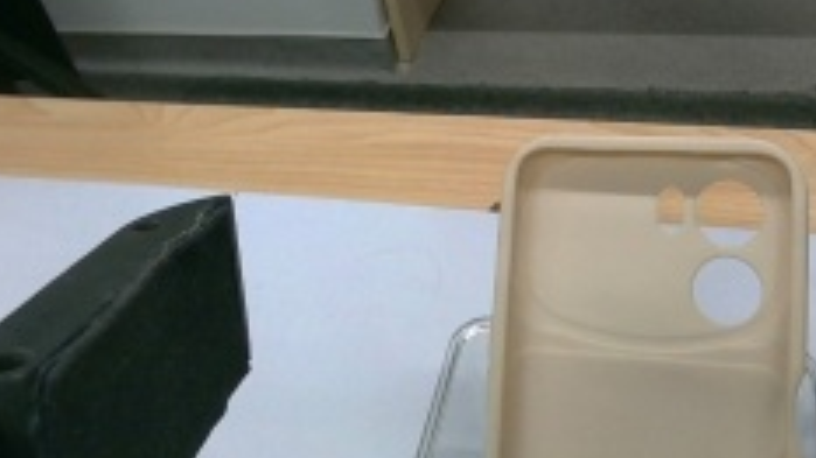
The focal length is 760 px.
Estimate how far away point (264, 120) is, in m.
0.47
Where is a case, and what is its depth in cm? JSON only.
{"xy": [646, 372], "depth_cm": 20.4}
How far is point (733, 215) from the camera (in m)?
0.21
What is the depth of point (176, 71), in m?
1.66
